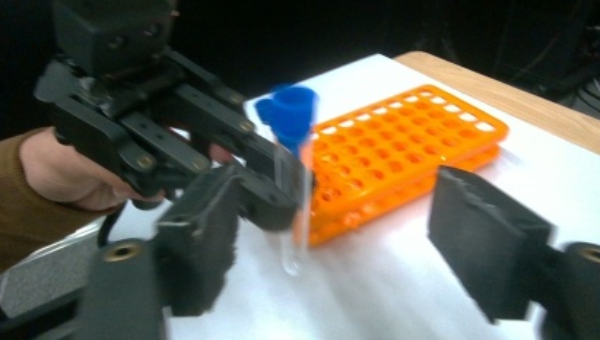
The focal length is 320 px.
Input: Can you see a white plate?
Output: No
Input: What's the depth to the orange rack at pixel (403, 155)? No need to be exact. Answer in a sentence. Don't guess: give 'not visible' if it isn't shown.
Output: The image puts the orange rack at pixel (403, 155) at a depth of 0.31 m.
